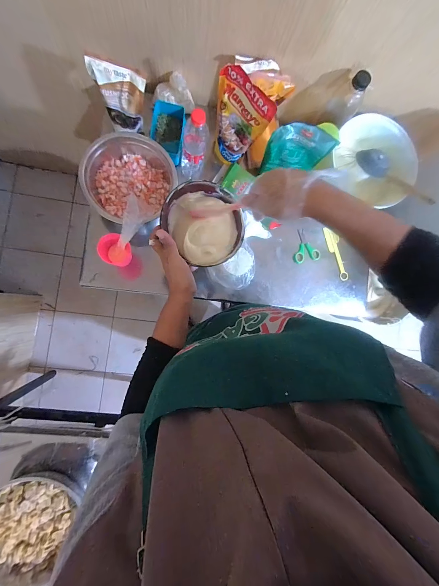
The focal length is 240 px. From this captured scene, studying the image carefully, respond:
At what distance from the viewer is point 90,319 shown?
134.3 cm

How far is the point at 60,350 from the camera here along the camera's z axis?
130.4 cm

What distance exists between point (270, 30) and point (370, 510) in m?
0.82

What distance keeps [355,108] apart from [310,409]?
0.78 metres

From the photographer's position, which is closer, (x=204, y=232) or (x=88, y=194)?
(x=204, y=232)

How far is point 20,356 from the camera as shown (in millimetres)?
1172

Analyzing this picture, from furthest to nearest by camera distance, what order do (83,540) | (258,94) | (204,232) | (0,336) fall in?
(0,336) > (258,94) > (204,232) > (83,540)

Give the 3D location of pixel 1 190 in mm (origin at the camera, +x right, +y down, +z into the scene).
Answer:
(-1237, -579, 1386)

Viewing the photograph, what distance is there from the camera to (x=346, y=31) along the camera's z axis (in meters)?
0.54

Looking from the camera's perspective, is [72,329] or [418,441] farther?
[72,329]

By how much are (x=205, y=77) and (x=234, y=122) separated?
0.18 metres

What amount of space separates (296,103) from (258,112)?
246 millimetres

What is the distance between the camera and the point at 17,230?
1406 mm

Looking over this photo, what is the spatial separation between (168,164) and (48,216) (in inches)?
44.75

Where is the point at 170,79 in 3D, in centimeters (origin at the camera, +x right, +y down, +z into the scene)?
(-13.5, -59.0, 67.8)

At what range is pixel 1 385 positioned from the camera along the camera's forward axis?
1.07m

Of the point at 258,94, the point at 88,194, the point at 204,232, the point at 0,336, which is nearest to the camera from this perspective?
the point at 204,232

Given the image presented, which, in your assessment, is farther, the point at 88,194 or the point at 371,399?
the point at 88,194

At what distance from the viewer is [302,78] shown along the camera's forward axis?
0.65m

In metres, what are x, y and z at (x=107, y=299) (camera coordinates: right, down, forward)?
(-0.611, 0.038, 1.332)

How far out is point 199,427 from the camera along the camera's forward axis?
0.682 ft

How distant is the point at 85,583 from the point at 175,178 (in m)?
0.69

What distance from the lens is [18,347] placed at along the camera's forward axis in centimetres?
115.7
